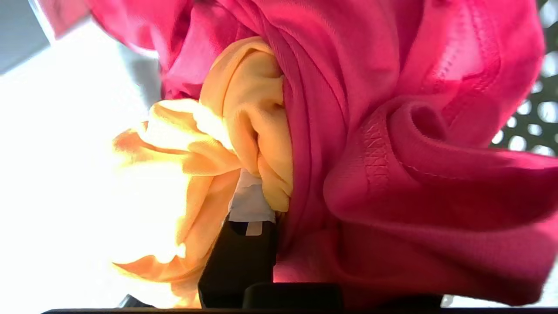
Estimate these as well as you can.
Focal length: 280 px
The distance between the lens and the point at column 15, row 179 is 0.61 m.
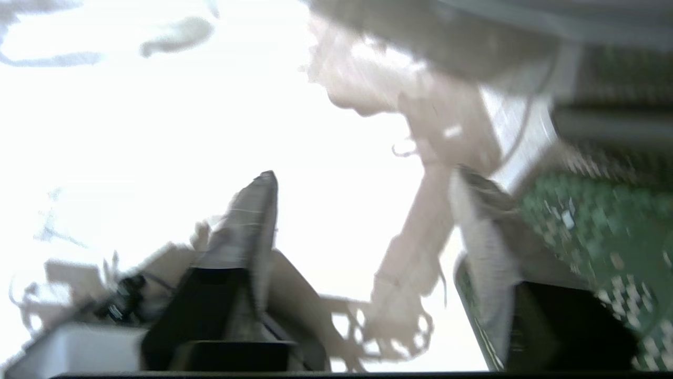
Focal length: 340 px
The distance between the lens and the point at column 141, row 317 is 0.45 m.
